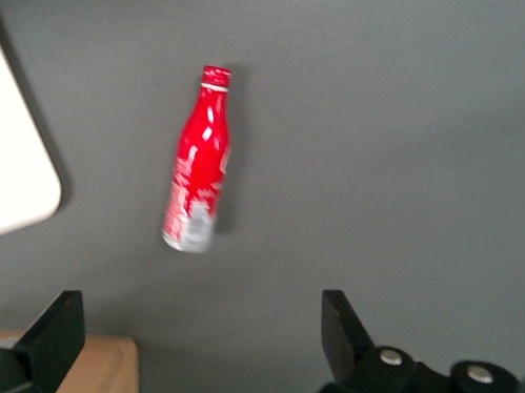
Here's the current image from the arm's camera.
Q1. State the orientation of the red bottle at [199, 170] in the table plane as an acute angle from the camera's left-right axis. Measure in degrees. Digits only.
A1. 78

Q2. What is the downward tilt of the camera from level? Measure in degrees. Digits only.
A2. 72

